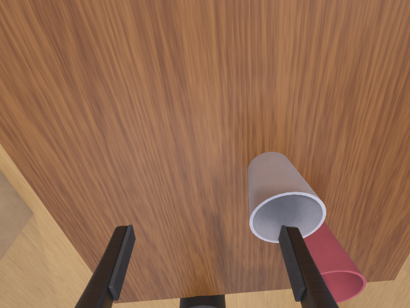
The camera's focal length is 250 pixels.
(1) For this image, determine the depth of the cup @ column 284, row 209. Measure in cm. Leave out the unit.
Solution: 27.2
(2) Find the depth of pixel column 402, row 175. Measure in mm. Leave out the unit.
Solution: 301
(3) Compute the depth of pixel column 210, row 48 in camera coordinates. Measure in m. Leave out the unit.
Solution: 0.215
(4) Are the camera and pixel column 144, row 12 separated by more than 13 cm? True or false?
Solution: True
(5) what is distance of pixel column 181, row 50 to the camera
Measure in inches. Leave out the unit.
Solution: 8.5
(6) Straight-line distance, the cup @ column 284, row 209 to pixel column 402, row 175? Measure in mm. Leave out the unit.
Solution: 159
